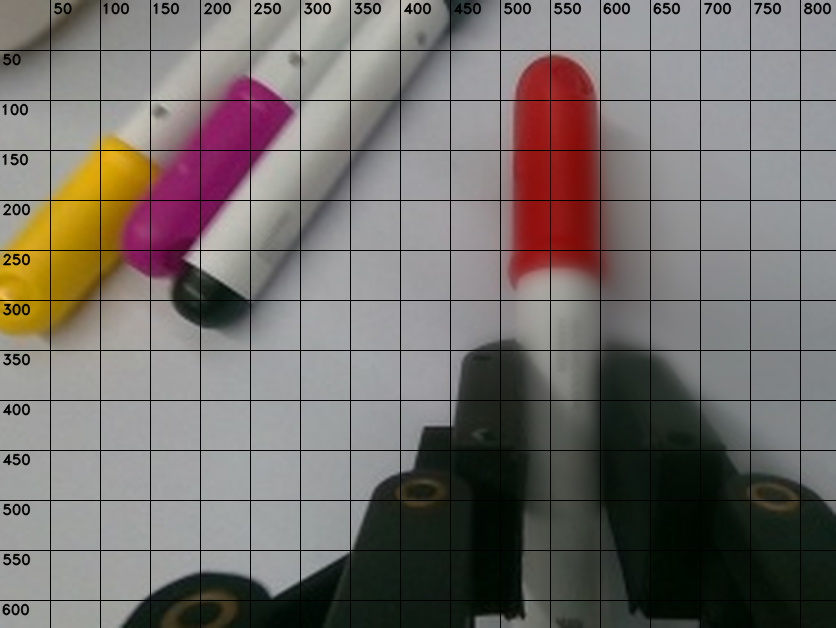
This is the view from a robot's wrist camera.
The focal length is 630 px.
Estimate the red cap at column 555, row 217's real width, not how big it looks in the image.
About 0.014 meters, judging by the image.
